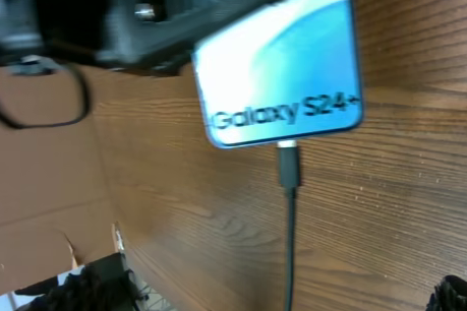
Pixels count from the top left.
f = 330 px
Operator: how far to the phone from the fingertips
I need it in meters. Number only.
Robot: 0.100
